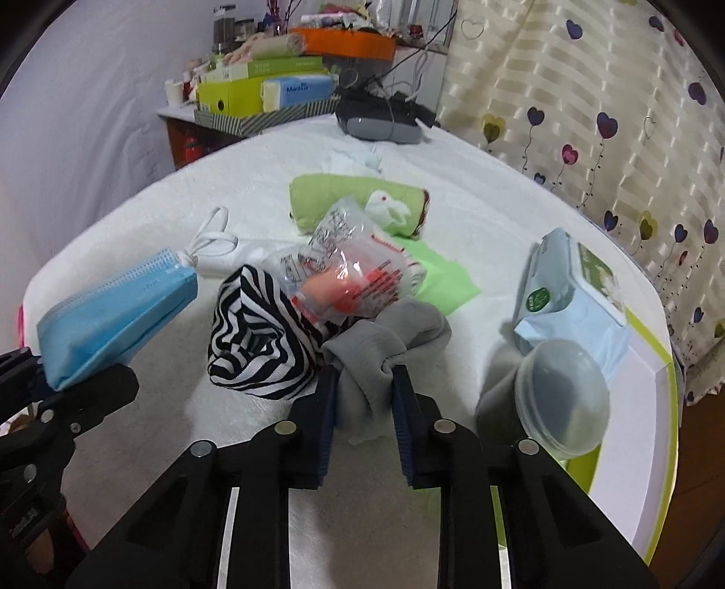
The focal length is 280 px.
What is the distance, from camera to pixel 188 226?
0.228m

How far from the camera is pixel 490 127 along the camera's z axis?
0.497 m

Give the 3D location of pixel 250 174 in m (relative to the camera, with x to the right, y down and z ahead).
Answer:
(-0.133, -0.156, 0.292)

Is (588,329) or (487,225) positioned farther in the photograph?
(487,225)

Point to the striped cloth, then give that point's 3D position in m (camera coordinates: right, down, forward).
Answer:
(258, 345), at (-0.052, 0.021, 0.134)

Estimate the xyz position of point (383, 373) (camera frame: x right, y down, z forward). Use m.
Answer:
(0.009, 0.029, 0.113)

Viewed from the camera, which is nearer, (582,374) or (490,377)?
(582,374)

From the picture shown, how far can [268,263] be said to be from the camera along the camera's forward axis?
0.158 metres

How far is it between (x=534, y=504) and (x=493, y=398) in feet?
0.359

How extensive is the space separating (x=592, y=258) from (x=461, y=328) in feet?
0.466

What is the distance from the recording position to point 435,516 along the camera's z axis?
119mm

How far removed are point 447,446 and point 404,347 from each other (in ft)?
0.202

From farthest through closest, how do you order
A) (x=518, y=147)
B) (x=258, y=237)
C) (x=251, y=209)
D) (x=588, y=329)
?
(x=518, y=147) > (x=251, y=209) > (x=258, y=237) > (x=588, y=329)

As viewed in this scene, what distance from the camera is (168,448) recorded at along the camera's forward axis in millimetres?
119

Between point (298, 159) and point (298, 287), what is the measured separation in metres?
0.253

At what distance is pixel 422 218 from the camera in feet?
0.713

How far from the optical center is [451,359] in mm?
182

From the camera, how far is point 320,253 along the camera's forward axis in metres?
0.148
